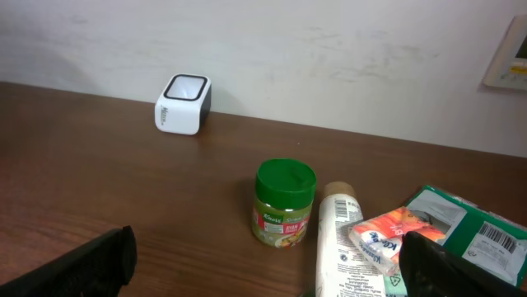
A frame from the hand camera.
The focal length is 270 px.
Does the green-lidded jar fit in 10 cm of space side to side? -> yes
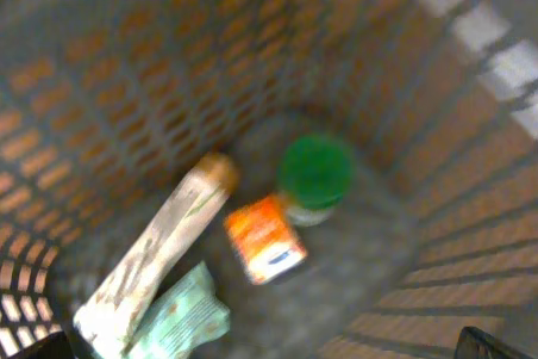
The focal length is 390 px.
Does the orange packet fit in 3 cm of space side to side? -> no
